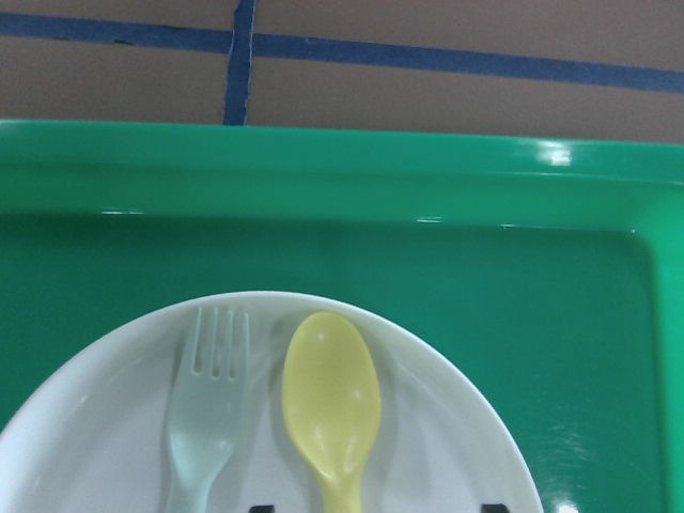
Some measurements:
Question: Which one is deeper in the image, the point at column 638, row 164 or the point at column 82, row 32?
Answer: The point at column 82, row 32 is farther.

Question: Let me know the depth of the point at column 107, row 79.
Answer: Somewhere near 19.6 cm.

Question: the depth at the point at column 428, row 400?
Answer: The camera is 17.3 cm from the point at column 428, row 400.

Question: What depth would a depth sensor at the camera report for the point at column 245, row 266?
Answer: Estimated at 18.7 cm.

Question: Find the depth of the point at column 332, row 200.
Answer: Estimated at 18.0 cm.

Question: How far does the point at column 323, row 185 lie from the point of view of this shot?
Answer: The camera is 17.2 cm from the point at column 323, row 185.

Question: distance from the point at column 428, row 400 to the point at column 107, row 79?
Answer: Somewhere around 17.4 cm.

